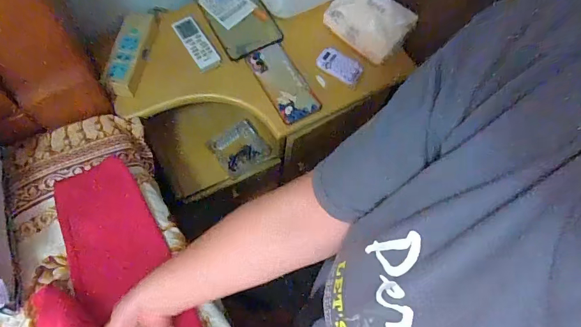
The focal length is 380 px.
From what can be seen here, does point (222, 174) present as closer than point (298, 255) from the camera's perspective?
No

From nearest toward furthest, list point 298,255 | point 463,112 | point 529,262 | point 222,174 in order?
point 529,262
point 463,112
point 298,255
point 222,174

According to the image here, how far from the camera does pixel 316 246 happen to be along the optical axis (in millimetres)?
369

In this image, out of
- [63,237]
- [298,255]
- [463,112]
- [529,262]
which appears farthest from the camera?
[63,237]

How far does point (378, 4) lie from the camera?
0.710 metres

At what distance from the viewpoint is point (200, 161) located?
31.92 inches

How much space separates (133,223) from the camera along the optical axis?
0.555 meters

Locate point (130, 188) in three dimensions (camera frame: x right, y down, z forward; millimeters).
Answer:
(-253, 39, 570)

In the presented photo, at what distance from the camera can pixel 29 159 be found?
22.48 inches

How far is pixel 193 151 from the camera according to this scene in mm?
812

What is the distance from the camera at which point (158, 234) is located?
55.9 cm

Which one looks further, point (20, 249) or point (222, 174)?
point (222, 174)

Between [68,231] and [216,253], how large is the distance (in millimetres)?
292

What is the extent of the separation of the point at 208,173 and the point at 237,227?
1.438 feet

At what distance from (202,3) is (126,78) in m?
0.239

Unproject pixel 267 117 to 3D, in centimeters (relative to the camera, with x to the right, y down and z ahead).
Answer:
(-4.9, -8.7, 73.7)

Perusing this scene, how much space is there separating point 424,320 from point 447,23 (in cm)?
61.6

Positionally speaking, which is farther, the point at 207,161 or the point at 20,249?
the point at 207,161

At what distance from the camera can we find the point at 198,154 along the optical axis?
81.3cm

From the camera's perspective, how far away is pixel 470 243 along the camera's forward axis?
0.743 feet

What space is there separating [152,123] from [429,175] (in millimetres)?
666

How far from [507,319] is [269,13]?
0.717 m

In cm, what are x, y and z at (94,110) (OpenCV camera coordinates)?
(-34.2, -9.3, 63.1)
